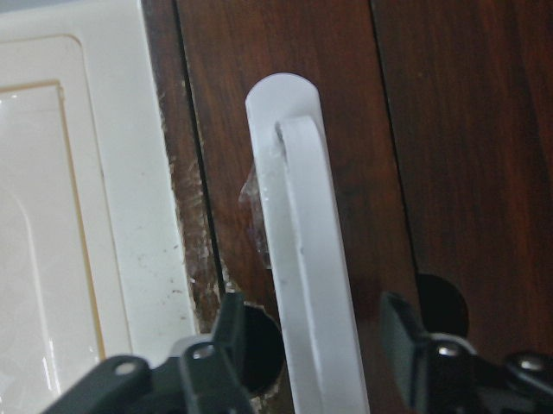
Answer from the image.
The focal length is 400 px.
In camera coordinates, the handle at (301, 241) has a depth of 12.9 cm.
Weighing the spot at (225, 348) against the spot at (115, 279) for camera distance, the nearer is the spot at (225, 348).
The spot at (333, 173) sits 16.6 cm from the camera.
For the spot at (230, 219) versus the spot at (398, 357), the deeper object is the spot at (230, 219).
The estimated depth of the spot at (374, 309) from the camera is 16.7 cm.
The depth of the spot at (231, 78) is 16.5 cm.
